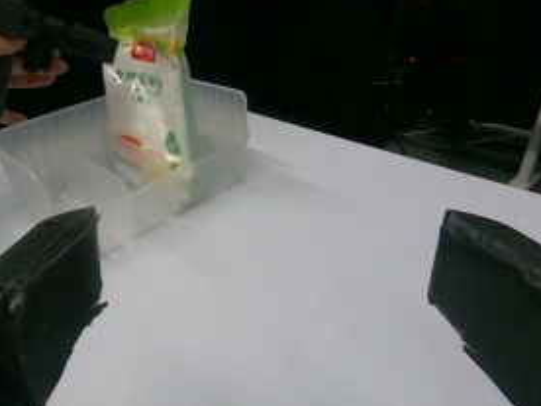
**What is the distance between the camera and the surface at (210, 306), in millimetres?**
318

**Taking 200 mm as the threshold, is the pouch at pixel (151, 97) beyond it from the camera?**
Yes

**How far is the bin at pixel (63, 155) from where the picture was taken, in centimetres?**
43.1

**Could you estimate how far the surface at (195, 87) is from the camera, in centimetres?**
49.6

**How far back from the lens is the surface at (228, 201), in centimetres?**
44.5

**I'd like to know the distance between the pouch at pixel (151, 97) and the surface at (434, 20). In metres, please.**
1.922

